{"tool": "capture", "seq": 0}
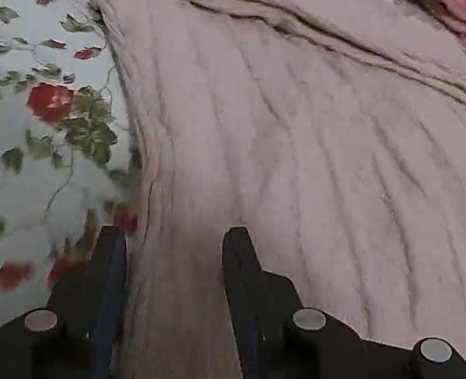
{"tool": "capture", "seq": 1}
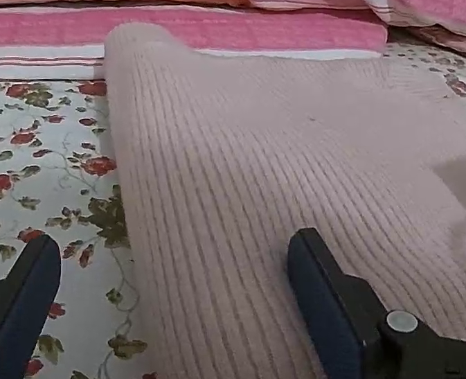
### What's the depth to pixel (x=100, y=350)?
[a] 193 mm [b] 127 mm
[b] 127 mm

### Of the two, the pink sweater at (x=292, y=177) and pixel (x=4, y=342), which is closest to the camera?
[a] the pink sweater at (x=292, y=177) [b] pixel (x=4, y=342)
[b] pixel (x=4, y=342)

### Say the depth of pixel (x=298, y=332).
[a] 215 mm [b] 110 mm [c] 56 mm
[b] 110 mm

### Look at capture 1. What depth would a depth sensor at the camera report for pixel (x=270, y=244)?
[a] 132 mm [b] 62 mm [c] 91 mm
[a] 132 mm

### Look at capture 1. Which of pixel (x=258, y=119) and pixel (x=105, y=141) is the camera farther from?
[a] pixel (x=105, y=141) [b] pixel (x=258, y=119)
[a] pixel (x=105, y=141)

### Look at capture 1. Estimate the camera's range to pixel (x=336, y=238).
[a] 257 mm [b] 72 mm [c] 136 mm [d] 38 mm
[c] 136 mm

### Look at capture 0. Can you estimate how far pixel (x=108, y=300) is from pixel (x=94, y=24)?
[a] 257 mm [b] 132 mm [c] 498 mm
[b] 132 mm

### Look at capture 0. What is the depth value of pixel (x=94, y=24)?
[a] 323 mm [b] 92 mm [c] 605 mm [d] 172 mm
[d] 172 mm

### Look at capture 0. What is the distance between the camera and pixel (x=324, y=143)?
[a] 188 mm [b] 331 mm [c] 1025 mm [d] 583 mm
[a] 188 mm

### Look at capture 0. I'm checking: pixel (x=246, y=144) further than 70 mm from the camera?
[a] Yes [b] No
[a] Yes

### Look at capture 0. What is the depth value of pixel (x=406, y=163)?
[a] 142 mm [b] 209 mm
[b] 209 mm

